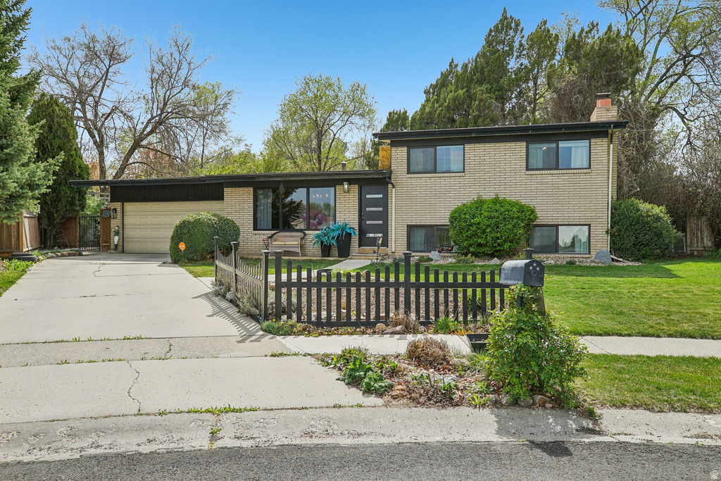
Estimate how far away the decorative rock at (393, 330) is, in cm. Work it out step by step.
Edges: (382, 332), (404, 330)
True span ≈ 32.3 cm
Span in pixels = √((404 − 382)² + (332 − 330)²) = 22 px
Focal length ≈ 560 px
Depth = focal length × true span ÷ span in pixels = 560 × 32.3 ÷ 22 = 822.2 cm
